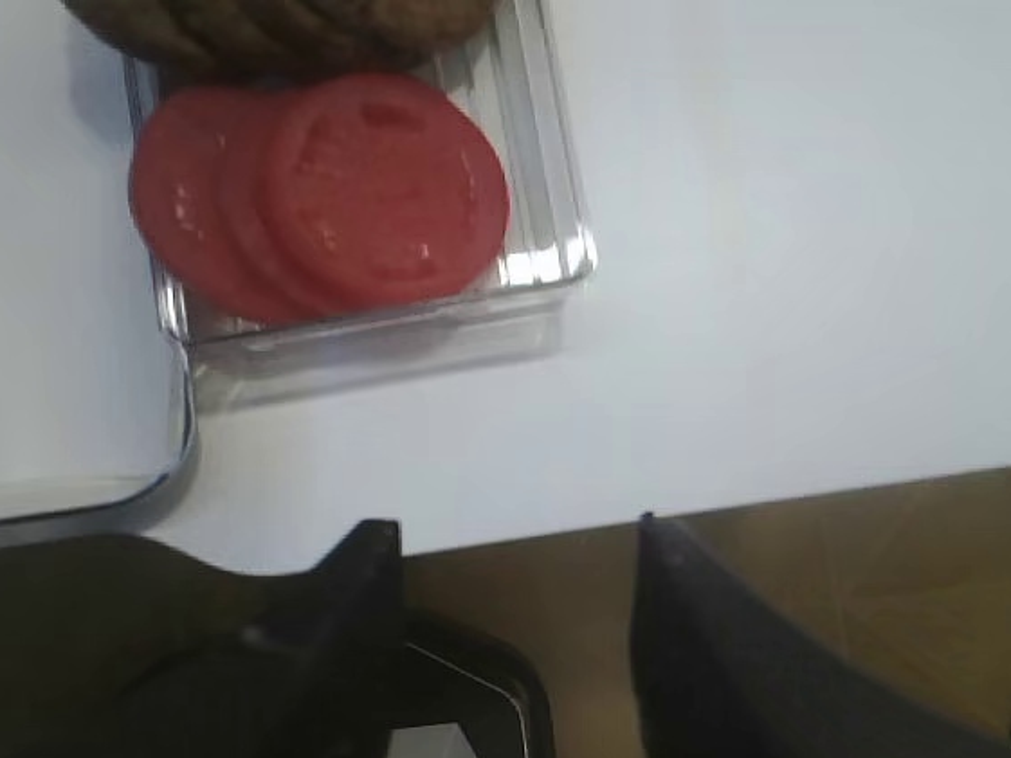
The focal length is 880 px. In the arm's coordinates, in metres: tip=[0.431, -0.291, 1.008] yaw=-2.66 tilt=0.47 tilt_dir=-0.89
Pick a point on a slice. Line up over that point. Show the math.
Slice: pixel (384, 197)
Going straight down, the gripper lands at: (566, 542)
Offset right in the image ≈ -0.058 m
Offset up in the image ≈ 0.112 m
Image right, in the arm's axes = (cos(yaw), sin(yaw)) = (cos(-2.66), sin(-2.66)) = (-0.886, -0.463)
Image up, in the arm's axes = (-sin(yaw), cos(yaw)) = (0.463, -0.886)
Move = offset right × image right + offset up × image up = -0.058 × (-0.886, -0.463) + 0.112 × (0.463, -0.886) = (0.103, -0.072) m
New position = tip + move = (0.431, -0.291) + (0.103, -0.072) = (0.534, -0.363) m
Distance to move = √(0.103² + (-0.072)²) = 0.126 m
Already lined up (within 0.02 m)? 0.126 ≥ 0.02, so no
